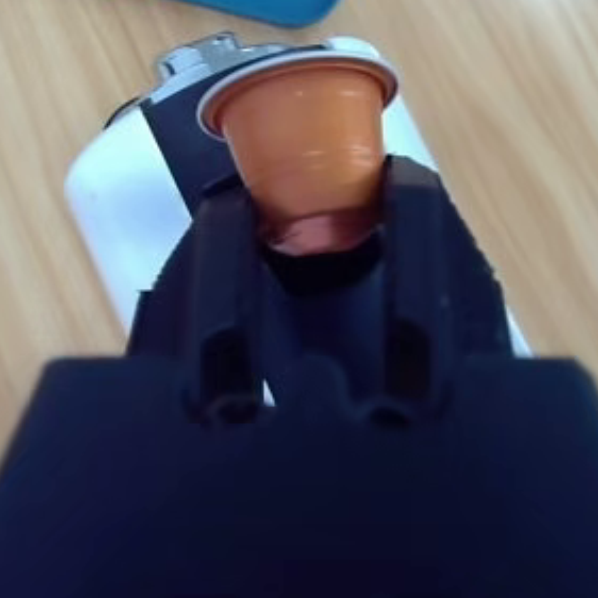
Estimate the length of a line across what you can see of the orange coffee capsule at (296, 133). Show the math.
True size: about 3.3 cm
Endpoints: (296, 52), (296, 254)
Size in pixels = 254 - 52 = 202 px
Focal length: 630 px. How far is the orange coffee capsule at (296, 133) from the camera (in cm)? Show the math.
Distance = focal length * true size / size in pixels = 630 * 3.3 / 202 = 10.3 cm
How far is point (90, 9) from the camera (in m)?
0.372
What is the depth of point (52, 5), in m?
0.368
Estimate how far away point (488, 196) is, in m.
0.397
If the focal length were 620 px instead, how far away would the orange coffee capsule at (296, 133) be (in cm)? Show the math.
Distance = focal length * true size / size in pixels = 620 * 3.3 / 202 = 10.1 cm
